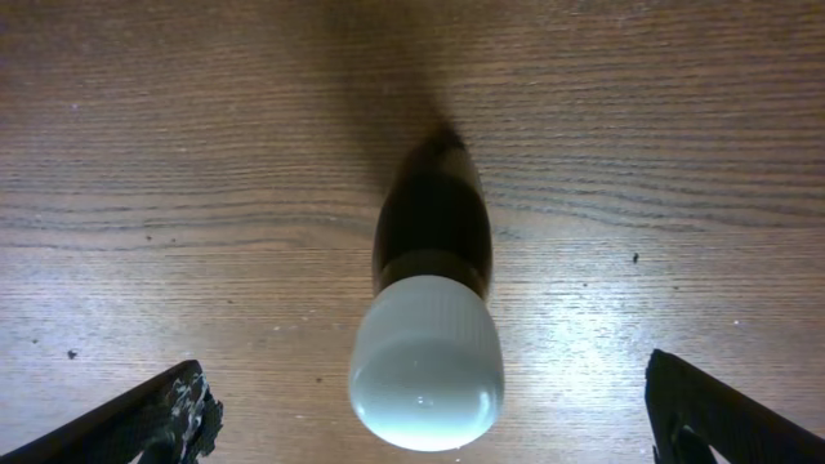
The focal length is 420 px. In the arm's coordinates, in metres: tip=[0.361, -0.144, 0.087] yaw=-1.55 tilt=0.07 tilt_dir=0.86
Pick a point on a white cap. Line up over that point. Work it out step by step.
White cap: at (426, 367)
Where the gripper would land: (408, 384)
Gap right in the image ≈ 0.004 m
Gap up in the image ≈ 0.019 m
Image right, in the arm's axes = (cos(yaw), sin(yaw)) = (cos(-1.55), sin(-1.55)) = (0.021, -1.000)
Image up, in the arm's axes = (-sin(yaw), cos(yaw)) = (1.000, 0.021)
Move = gap right * image right + gap up * image up = 0.004 * (0.021, -1.000) + 0.019 * (1.000, 0.021) = (0.019, -0.004) m
Target = tip + move = (0.361, -0.144) + (0.019, -0.004) = (0.380, -0.148) m
Distance to move = sqrt(0.019^2 + (-0.004)^2) = 0.019 m
Lined up before moving (within 0.02 m)? 0.019 < 0.02, so yes
